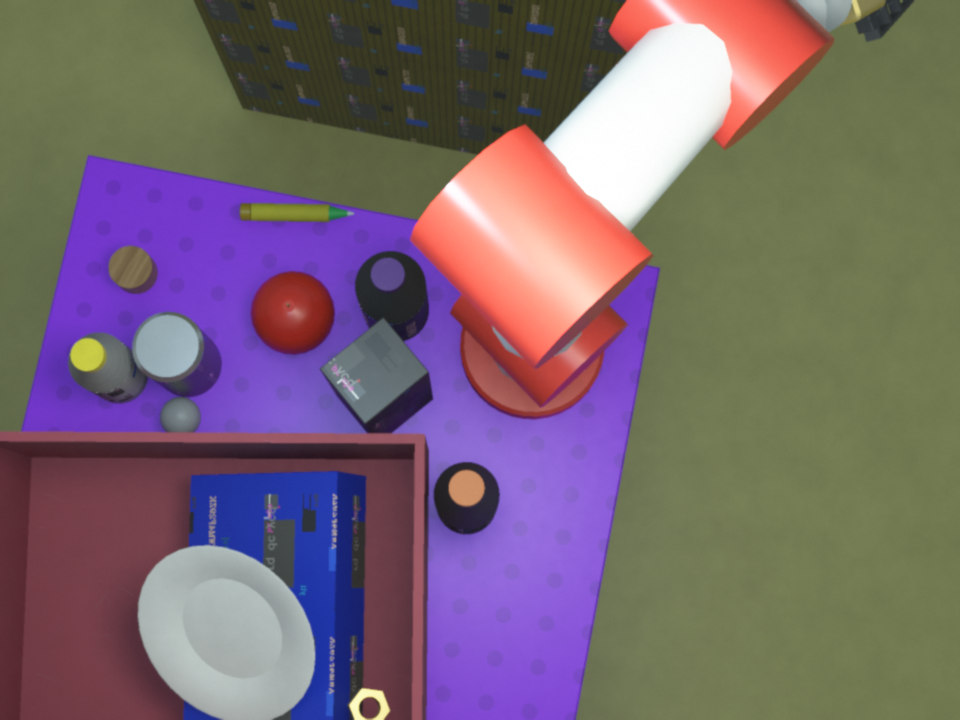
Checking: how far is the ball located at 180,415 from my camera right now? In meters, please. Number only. 1.58
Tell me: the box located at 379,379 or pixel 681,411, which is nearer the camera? box located at 379,379
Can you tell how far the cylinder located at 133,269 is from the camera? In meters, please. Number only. 1.61
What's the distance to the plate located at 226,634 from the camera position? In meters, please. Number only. 1.49
